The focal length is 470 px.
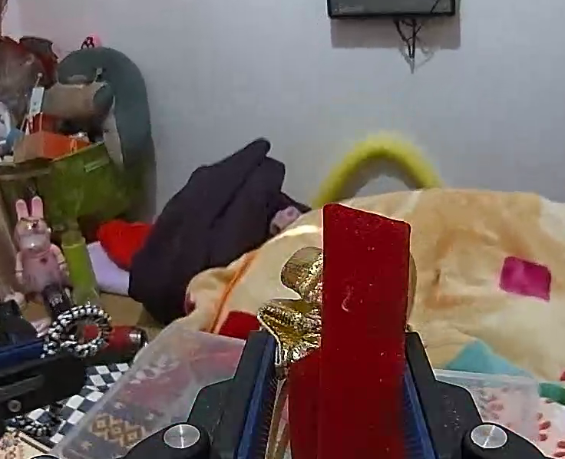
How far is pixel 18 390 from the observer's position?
148 mm

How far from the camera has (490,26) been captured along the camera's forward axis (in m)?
1.264

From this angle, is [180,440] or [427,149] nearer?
[180,440]

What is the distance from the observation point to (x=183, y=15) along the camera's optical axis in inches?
63.45

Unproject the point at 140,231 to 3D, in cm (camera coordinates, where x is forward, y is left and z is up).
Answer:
(118.9, 36.8, -0.5)

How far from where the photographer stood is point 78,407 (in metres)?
0.374

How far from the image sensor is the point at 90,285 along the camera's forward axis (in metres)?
1.085

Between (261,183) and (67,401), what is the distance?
69.4 centimetres

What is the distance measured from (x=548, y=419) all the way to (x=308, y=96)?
1.393m

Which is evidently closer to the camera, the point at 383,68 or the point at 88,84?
the point at 383,68

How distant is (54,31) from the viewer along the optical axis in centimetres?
183.4

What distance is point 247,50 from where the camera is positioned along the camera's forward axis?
158.5 centimetres

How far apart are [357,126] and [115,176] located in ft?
2.997

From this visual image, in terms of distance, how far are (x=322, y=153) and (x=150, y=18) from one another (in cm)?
85.5

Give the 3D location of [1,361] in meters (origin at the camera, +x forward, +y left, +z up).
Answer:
(0.170, 0.120, -0.055)

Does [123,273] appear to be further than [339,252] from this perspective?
Yes

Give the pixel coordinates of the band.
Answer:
(74,327)

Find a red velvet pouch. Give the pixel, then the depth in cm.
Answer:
[362,377], 10.3 cm

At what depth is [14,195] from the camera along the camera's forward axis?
160.9cm
